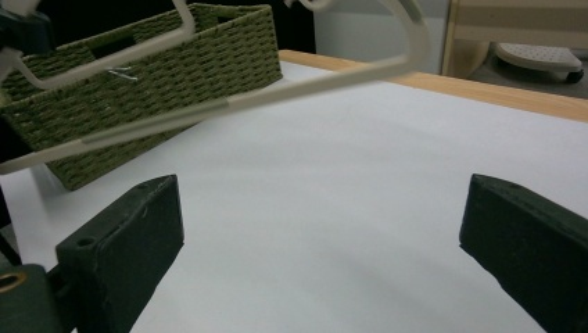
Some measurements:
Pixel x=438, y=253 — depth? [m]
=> 0.233
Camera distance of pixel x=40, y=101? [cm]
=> 32.7
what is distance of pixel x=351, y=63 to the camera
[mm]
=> 595
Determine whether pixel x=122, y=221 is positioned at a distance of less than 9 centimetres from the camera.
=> Yes.
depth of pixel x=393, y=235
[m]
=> 0.253
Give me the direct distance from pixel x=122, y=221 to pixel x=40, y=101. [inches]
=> 14.2
